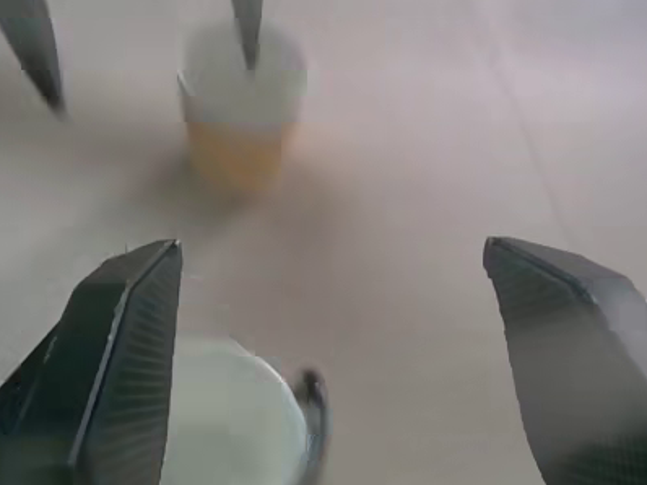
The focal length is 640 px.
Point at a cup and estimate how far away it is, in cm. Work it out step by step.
Location: (236, 152)
Edge pixels: (182, 109), (298, 109)
Size in pixels = 298 - 182 = 116 px
Actual size ≈ 5.9 cm
Distance = focal length · actual size / size in pixels = 640 · 5.9 / 116 = 32.6 cm
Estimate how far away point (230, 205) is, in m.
0.380
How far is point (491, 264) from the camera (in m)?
0.102
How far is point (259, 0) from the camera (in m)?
0.238
